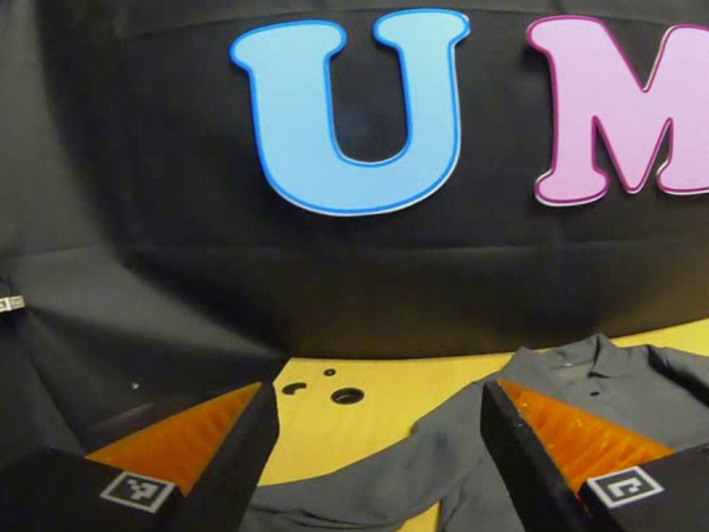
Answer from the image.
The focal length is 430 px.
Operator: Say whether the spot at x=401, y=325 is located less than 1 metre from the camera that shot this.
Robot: Yes.
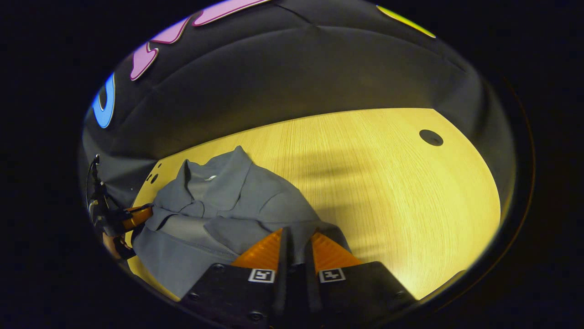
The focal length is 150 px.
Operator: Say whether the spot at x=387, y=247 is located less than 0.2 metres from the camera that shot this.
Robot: Yes.
